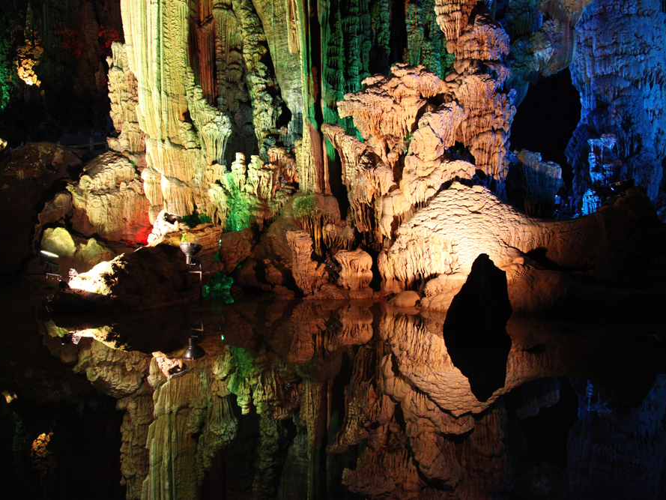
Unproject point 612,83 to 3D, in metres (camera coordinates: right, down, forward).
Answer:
(6.62, -3.94, 11.10)

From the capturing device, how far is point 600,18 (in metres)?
11.1

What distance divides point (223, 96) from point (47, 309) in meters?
6.72

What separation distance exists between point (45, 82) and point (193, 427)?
1699 cm

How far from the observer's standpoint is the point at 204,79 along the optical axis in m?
11.1

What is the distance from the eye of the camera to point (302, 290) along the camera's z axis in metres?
7.90

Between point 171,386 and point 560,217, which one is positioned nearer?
point 171,386

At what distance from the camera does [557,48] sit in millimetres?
9706

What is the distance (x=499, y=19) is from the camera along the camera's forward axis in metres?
10.1

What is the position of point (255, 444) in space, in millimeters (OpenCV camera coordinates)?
(-387, 964, 2303)

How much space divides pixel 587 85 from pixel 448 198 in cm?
764

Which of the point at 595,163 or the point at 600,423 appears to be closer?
the point at 600,423

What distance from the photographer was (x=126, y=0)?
32.6 feet

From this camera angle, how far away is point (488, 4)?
8093mm

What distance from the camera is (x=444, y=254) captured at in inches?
258

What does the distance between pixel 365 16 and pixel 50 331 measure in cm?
788

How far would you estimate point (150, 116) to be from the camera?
403 inches

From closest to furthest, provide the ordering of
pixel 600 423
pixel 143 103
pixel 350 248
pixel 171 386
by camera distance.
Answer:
pixel 600 423 → pixel 171 386 → pixel 350 248 → pixel 143 103

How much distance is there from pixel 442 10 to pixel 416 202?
11.2 ft

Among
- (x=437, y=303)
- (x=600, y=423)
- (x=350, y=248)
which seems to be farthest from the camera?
(x=350, y=248)

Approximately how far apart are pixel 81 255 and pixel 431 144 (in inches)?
312

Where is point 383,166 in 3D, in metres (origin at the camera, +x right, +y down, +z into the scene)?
(0.82, -1.34, 7.48)

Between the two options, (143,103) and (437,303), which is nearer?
(437,303)
